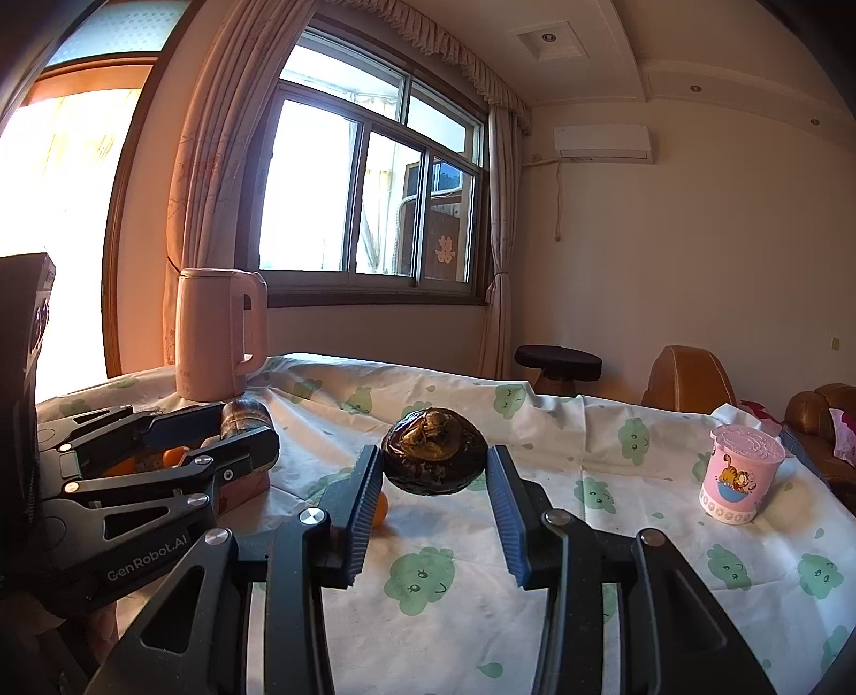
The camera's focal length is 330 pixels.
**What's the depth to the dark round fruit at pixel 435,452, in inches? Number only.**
4

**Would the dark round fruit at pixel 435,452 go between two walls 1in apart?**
Nope

